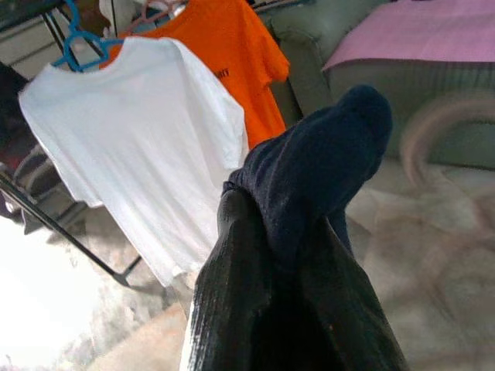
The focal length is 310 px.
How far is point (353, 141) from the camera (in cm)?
7.3
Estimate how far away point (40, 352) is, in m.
1.046
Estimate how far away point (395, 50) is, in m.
0.830
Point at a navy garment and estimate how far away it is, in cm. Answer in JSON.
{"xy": [302, 175], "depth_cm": 6.9}
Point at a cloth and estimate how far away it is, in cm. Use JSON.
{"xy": [141, 135], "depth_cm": 72.8}
